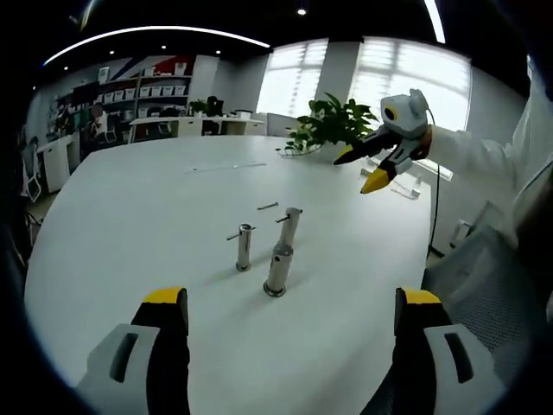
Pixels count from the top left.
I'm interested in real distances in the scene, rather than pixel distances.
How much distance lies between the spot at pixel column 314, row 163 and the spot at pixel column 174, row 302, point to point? Estimated: 804mm.
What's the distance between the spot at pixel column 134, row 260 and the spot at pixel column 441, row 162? Close to 514mm.
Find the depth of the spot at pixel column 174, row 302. Around 74mm.
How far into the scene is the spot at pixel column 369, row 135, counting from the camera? 298mm or so.
